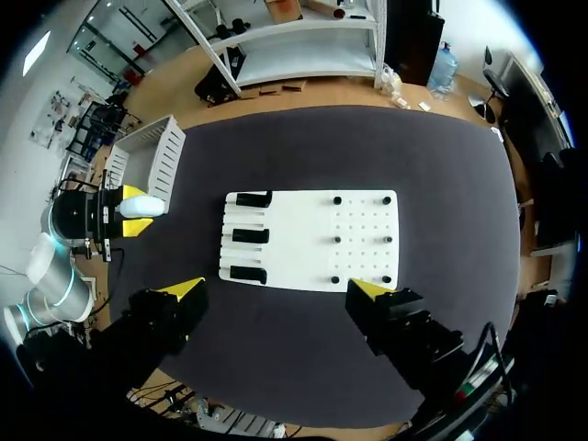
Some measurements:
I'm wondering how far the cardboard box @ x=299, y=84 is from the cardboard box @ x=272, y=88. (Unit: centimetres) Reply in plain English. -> It comes to 21.6 centimeters.
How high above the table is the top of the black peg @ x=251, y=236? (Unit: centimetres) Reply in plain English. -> Its top is 4.0 centimeters up.
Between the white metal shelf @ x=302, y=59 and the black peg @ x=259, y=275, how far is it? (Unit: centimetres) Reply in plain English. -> Estimated: 157.7 centimeters.
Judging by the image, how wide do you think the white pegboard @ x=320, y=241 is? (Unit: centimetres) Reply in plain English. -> roughly 15.6 centimeters
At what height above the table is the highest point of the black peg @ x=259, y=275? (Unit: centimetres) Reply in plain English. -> Its top is 3.1 centimeters up.
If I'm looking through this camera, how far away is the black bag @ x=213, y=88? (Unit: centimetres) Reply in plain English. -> It's 133.3 centimeters away.
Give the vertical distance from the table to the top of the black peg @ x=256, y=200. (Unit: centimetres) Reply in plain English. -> Its top is 3.6 centimeters up.
